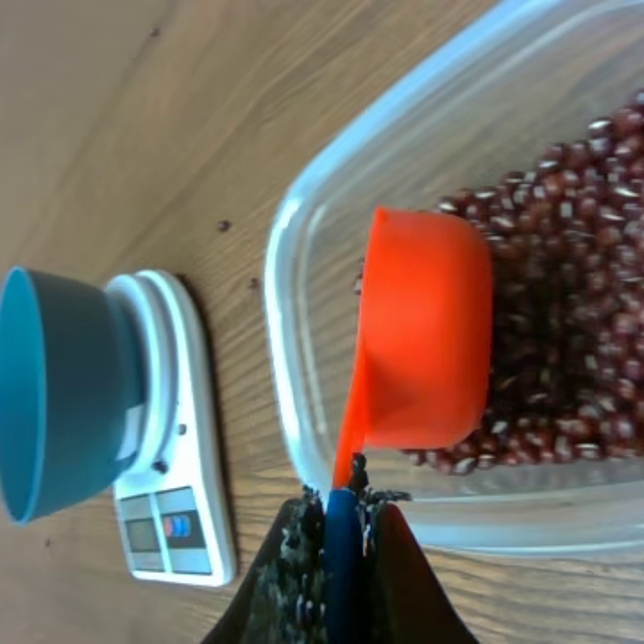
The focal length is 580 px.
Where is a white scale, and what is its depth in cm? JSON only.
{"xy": [169, 491], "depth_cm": 38.7}
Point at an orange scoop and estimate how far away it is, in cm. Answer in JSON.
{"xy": [419, 390], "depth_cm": 13.3}
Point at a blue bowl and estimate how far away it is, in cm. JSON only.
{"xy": [65, 340], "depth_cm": 33.3}
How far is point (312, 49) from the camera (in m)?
0.31
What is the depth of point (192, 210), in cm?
41.9
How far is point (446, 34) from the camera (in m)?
0.24
